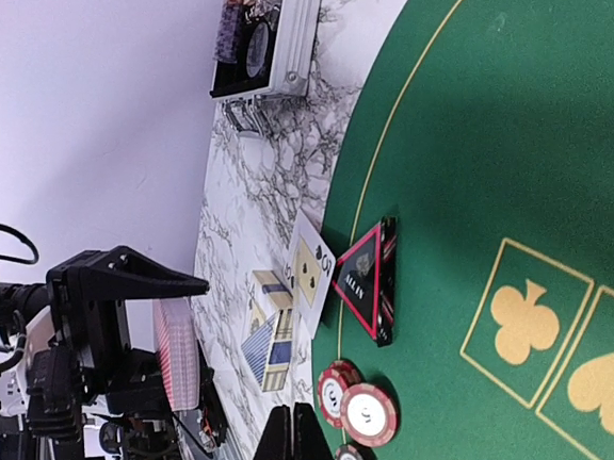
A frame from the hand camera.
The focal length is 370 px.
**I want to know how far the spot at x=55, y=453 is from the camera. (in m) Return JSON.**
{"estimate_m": 0.739}

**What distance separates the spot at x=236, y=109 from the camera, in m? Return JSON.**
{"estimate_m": 0.394}

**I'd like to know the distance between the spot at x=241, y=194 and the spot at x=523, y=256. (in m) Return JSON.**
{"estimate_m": 0.336}

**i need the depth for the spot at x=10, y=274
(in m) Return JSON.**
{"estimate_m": 0.520}

